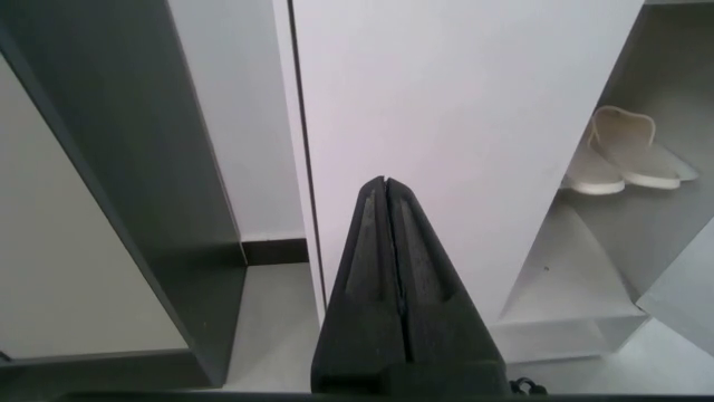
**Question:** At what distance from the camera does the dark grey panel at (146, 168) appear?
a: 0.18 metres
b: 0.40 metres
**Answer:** b

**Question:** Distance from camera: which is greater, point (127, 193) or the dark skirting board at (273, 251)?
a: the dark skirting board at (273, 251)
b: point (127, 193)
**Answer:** a

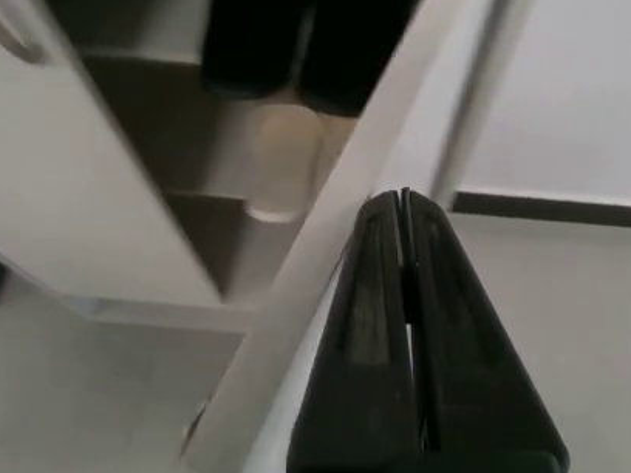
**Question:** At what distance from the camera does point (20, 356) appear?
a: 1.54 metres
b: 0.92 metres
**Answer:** b

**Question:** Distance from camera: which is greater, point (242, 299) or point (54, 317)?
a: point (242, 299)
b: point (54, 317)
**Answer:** b

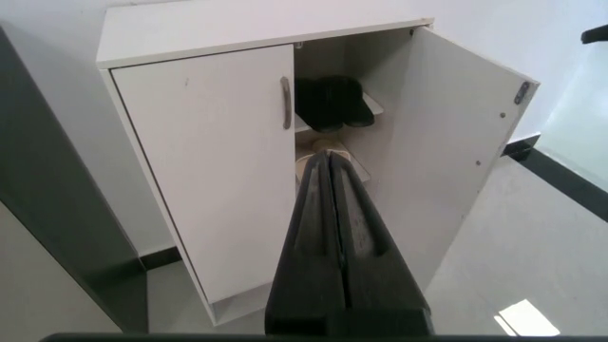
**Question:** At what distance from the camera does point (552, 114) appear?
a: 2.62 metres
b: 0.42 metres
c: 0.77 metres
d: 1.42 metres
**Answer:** d

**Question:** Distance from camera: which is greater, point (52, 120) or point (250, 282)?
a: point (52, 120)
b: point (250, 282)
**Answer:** b

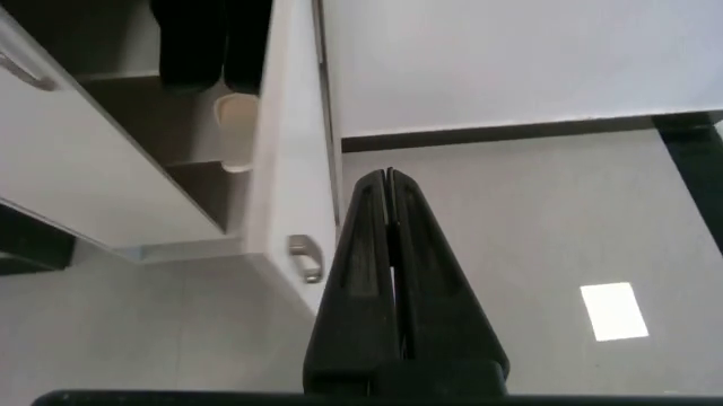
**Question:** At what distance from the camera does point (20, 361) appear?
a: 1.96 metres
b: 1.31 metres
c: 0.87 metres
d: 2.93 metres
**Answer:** c

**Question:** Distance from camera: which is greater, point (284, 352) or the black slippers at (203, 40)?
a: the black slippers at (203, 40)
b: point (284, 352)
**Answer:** b

